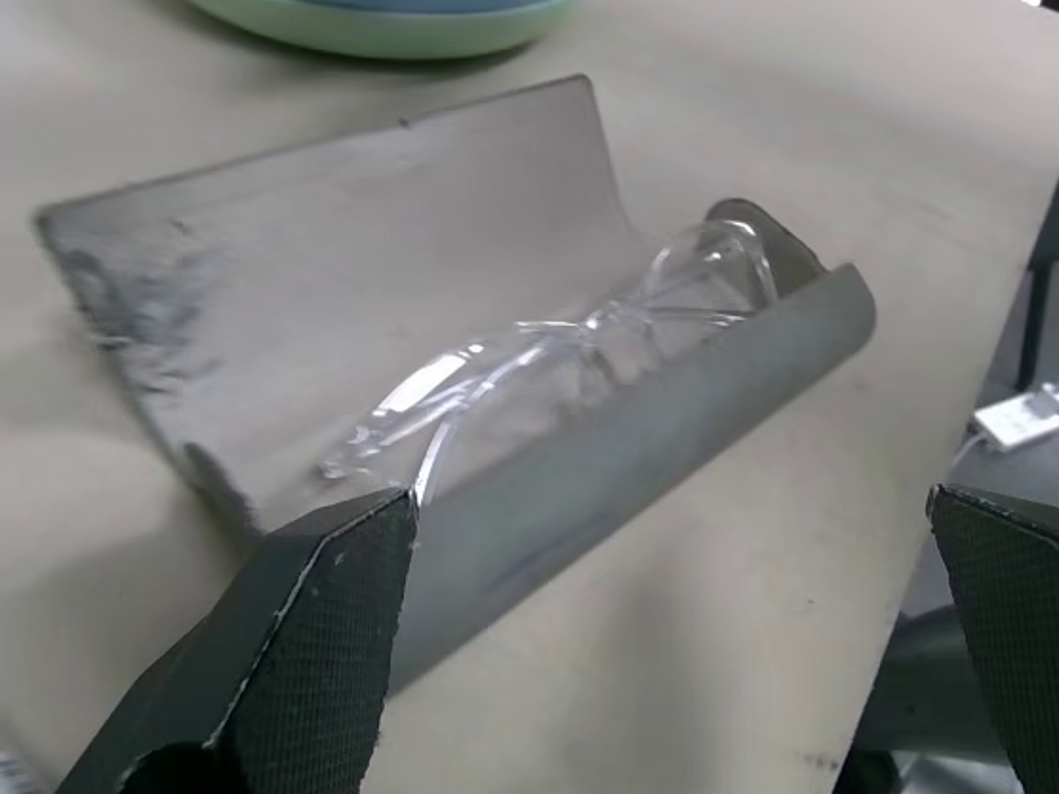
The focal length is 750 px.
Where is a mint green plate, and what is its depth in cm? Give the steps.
Location: (383, 29)
Opposite edges: (231, 24), (553, 24)
Size in pixels = 553 - 231 = 322 px
True size ≈ 12.1 cm
Distance = focal length × true size / size in pixels = 750 × 12.1 / 322 = 28.2 cm
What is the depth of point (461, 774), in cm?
12.6
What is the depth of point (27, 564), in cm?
13.7
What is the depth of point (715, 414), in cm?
17.0
